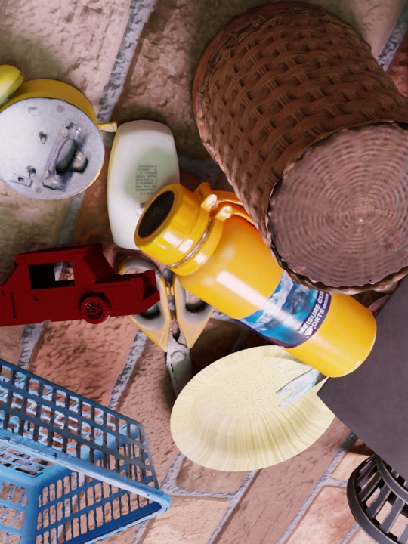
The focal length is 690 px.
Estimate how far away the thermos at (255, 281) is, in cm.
60.0
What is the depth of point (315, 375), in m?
0.699
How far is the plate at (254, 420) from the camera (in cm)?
75.1
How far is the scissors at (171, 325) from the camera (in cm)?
69.3
